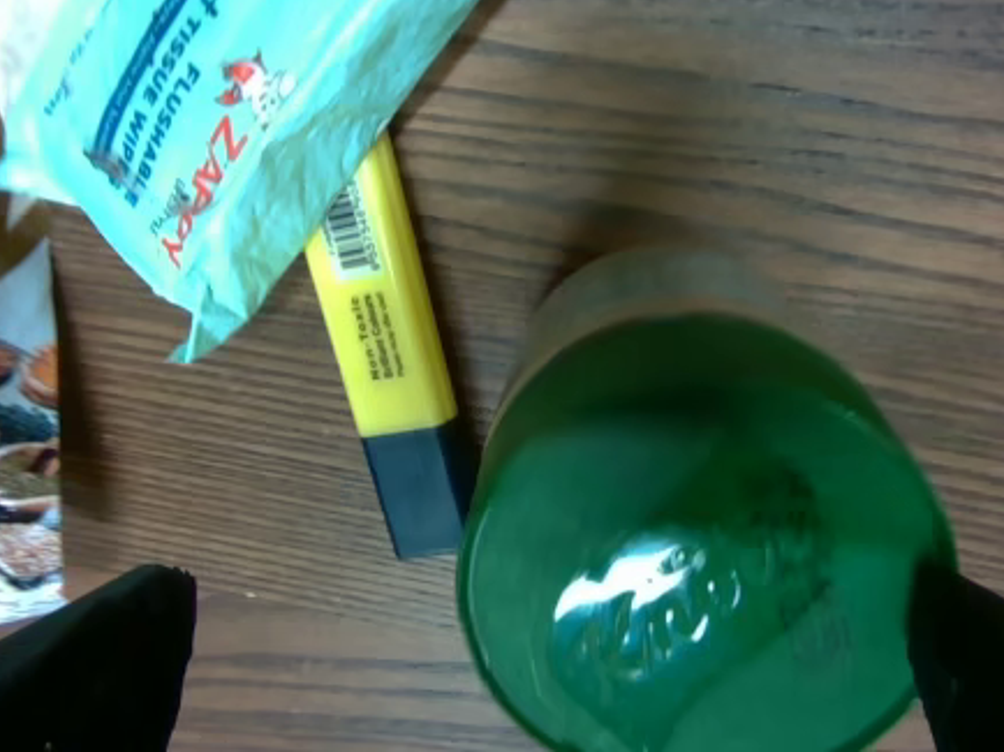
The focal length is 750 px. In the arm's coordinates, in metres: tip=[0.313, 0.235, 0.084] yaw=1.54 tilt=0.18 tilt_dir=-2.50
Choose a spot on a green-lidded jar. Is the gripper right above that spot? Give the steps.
Green-lidded jar: pixel (709, 521)
Where the gripper would land: (554, 608)
Offset right in the image ≈ 0.017 m
Offset up in the image ≈ 0.018 m
Image right, in the arm's axes = (cos(yaw), sin(yaw)) = (cos(1.54), sin(1.54)) = (0.031, 1.000)
Image up, in the arm's axes = (-sin(yaw), cos(yaw)) = (-1.000, 0.031)
Move = offset right * image right + offset up * image up = 0.017 * (0.031, 1.000) + 0.018 * (-1.000, 0.031) = (-0.017, 0.018) m
Target = tip + move = (0.313, 0.235) + (-0.017, 0.018) = (0.296, 0.253) m
Distance to move = sqrt((-0.017)^2 + 0.018^2) = 0.025 m
Lined up (within 0.02 m)? 0.025 >= 0.02, so no
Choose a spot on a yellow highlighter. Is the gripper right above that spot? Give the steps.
Yellow highlighter: pixel (364, 246)
Where the gripper would land: (554, 608)
Offset right in the image ≈ -0.051 m
Offset up in the image ≈ 0.031 m
Image right, in the arm's axes = (cos(yaw), sin(yaw)) = (cos(1.54), sin(1.54)) = (0.031, 1.000)
Image up, in the arm's axes = (-sin(yaw), cos(yaw)) = (-1.000, 0.031)
Move = offset right * image right + offset up * image up = -0.051 * (0.031, 1.000) + 0.031 * (-1.000, 0.031) = (-0.033, -0.050) m
Target = tip + move = (0.313, 0.235) + (-0.033, -0.050) = (0.280, 0.185) m
Distance to move = sqrt((-0.033)^2 + (-0.050)^2) = 0.060 m
Lined up (within 0.02 m)? 0.060 >= 0.02, so no
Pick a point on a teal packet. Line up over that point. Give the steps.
Teal packet: pixel (251, 33)
Where the gripper would land: (554, 608)
Offset right in the image ≈ -0.064 m
Offset up in the image ≈ 0.074 m
Image right, in the arm's axes = (cos(yaw), sin(yaw)) = (cos(1.54), sin(1.54)) = (0.031, 1.000)
Image up, in the arm's axes = (-sin(yaw), cos(yaw)) = (-1.000, 0.031)
Move = offset right * image right + offset up * image up = -0.064 * (0.031, 1.000) + 0.074 * (-1.000, 0.031) = (-0.076, -0.062) m
Target = tip + move = (0.313, 0.235) + (-0.076, -0.062) = (0.237, 0.173) m
Distance to move = sqrt((-0.076)^2 + (-0.062)^2) = 0.098 m
Lined up before the move (within 0.02 m)? 0.098 >= 0.02, so no
